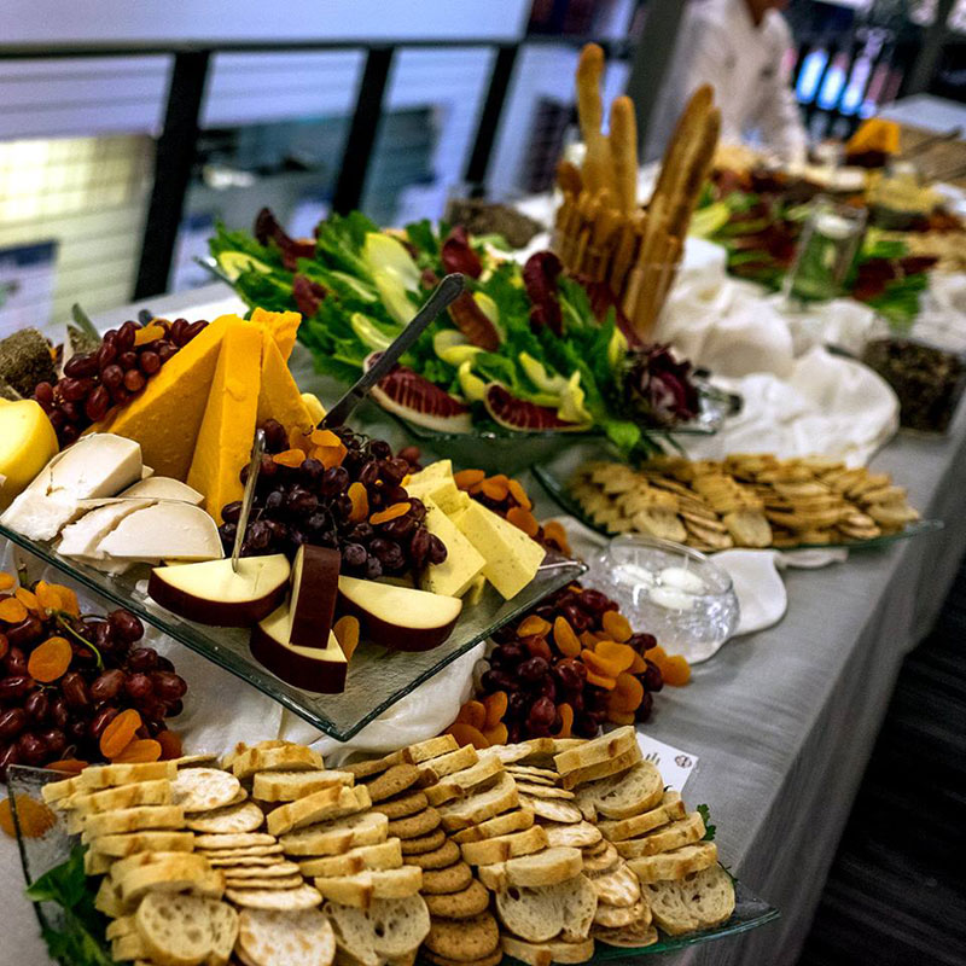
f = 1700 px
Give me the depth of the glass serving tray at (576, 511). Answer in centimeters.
149.5 centimeters
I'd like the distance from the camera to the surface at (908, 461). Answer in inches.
74.5 inches
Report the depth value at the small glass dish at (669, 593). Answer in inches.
53.6 inches
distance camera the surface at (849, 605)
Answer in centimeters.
152.5 centimeters
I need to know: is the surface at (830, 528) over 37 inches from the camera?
Yes
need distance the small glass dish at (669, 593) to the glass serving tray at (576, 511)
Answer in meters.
0.162 meters
